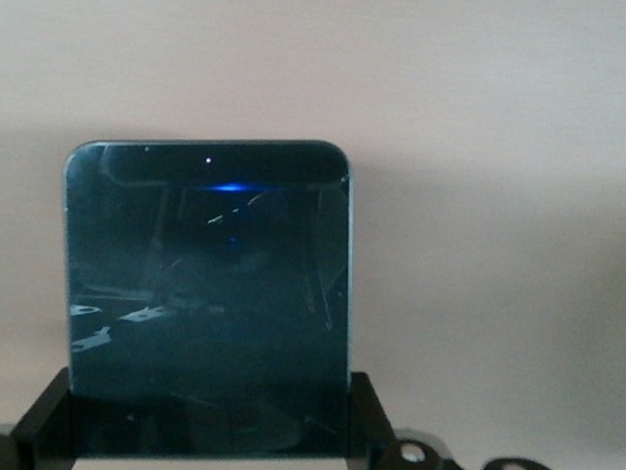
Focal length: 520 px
### Check whether the phone measures more than 4.4 cm from side to side. Return a boolean.
true

### How far off is the phone from whoever took this picture? Measure in centimetres.
14.4 cm

